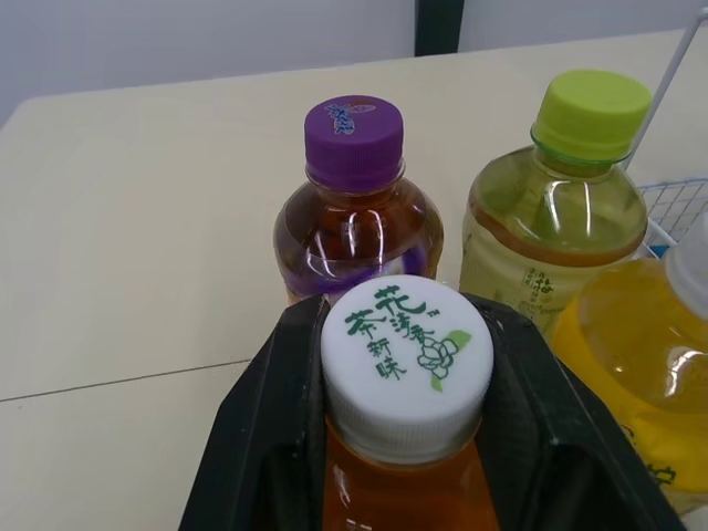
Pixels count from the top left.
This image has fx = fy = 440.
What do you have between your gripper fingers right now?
A bottle of reddish-brown drink with a white cap is between my gripper fingers.
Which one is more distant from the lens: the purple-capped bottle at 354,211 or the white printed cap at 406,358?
the purple-capped bottle
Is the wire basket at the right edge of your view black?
No, the wire basket is white.
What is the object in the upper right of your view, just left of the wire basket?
A drink bottle with a lime-green cap
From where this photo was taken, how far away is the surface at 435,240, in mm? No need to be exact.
150 millimeters
